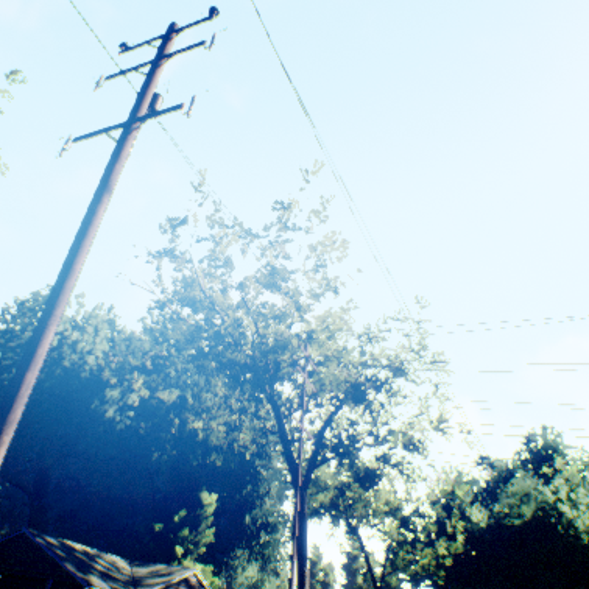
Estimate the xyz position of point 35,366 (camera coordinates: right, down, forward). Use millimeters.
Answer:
(-2700, 756, 4950)

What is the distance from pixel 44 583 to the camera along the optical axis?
32.3 metres

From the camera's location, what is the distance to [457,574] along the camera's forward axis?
54653 millimetres

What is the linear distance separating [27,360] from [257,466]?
61703 mm

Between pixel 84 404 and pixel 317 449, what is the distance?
98.6ft

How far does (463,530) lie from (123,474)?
35.2 m

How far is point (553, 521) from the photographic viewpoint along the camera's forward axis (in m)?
55.3

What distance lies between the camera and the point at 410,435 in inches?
1481

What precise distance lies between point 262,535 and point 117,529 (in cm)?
1961

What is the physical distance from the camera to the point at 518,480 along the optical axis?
55492mm

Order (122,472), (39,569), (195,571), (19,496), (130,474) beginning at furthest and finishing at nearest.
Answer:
1. (19,496)
2. (130,474)
3. (122,472)
4. (195,571)
5. (39,569)

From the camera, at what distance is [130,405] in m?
53.8

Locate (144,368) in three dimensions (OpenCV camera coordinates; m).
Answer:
(-18.60, 9.01, 59.61)

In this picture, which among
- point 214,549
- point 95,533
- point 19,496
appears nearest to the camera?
point 95,533

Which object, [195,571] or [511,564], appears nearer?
[195,571]

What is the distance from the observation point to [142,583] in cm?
3101

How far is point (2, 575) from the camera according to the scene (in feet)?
104

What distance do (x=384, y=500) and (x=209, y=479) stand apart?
21.9 metres

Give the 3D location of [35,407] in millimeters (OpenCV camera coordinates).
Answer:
(-29054, 12602, 53593)

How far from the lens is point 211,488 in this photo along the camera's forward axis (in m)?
59.2

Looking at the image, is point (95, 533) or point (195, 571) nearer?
point (195, 571)

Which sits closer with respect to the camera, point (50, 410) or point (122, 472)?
point (122, 472)

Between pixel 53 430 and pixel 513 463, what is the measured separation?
6440 cm
